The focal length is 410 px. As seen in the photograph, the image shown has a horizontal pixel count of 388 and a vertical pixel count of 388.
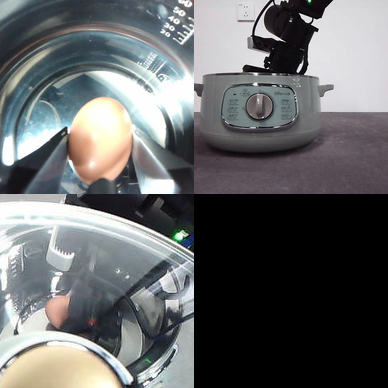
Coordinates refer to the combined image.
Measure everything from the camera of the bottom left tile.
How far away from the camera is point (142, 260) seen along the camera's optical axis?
21.1 cm

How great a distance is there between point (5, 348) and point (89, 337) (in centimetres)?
12.7

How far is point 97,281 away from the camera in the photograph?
22.2 cm

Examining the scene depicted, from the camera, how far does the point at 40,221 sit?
7.50 inches

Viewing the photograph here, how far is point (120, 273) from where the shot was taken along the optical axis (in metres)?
0.218

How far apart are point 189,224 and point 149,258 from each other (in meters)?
0.158

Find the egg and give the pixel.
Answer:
[59,310]

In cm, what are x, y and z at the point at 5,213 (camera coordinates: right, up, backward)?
(-4.1, 3.4, -18.1)

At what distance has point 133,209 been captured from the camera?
13.90 inches

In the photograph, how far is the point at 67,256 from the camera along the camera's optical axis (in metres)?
0.208

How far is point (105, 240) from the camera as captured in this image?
0.203 meters

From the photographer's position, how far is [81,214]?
7.60 inches

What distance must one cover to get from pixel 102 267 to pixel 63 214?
3.8cm

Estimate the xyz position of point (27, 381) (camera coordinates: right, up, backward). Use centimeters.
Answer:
(-1.8, -2.4, -10.7)

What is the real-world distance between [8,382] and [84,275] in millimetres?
118
